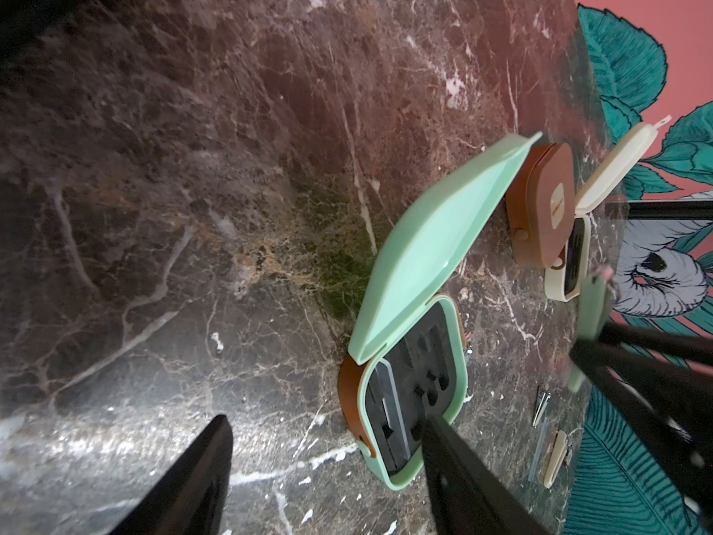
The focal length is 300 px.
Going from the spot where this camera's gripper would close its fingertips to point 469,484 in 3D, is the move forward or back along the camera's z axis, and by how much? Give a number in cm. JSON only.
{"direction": "back", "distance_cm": 2.5}

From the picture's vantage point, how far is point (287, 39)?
0.460ft

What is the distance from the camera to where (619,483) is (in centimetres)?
68.4

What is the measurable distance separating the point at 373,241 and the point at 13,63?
0.17 m

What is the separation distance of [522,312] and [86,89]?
429mm

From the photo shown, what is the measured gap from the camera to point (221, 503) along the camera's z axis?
0.280 feet

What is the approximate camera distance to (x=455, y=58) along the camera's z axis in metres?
0.24

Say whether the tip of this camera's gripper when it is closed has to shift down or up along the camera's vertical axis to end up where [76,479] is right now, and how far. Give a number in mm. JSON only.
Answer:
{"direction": "down", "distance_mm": 26}

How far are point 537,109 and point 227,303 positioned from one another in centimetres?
38.3

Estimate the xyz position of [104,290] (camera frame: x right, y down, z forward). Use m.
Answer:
(-0.094, 0.008, 0.102)

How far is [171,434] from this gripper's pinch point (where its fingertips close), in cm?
7.9

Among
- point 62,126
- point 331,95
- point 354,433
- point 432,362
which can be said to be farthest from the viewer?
point 432,362

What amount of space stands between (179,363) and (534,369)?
45.4 cm

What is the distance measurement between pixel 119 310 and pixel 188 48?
0.332 ft

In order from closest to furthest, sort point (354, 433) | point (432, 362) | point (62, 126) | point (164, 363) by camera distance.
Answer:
point (62, 126) → point (164, 363) → point (354, 433) → point (432, 362)

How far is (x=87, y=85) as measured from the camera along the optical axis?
0.302 ft

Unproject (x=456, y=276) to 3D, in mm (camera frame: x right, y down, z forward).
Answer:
(86, 6, 274)

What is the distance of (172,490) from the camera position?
6.3 cm

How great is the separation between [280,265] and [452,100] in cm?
18.8

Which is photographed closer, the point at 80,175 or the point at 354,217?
the point at 80,175

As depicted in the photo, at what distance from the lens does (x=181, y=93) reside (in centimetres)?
11.2

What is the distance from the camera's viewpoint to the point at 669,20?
42.4 cm

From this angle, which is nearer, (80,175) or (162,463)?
(80,175)

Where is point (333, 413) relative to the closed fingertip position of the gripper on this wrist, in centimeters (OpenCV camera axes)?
(-0.5, 3.7, 9.3)

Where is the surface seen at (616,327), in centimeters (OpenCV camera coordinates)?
(16.4, 3.5, 21.1)

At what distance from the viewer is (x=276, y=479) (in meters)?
0.17

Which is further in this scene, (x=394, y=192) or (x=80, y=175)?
(x=394, y=192)
